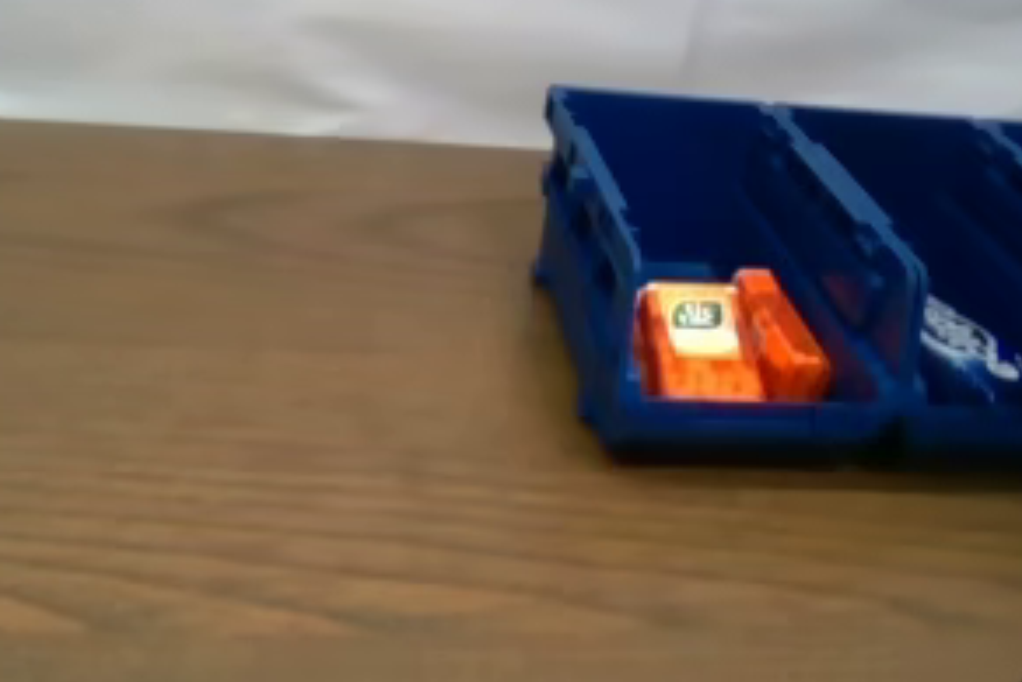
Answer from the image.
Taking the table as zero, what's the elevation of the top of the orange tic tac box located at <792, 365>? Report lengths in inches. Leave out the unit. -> 1.6
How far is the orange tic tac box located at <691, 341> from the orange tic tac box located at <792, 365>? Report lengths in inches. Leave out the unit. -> 1.4
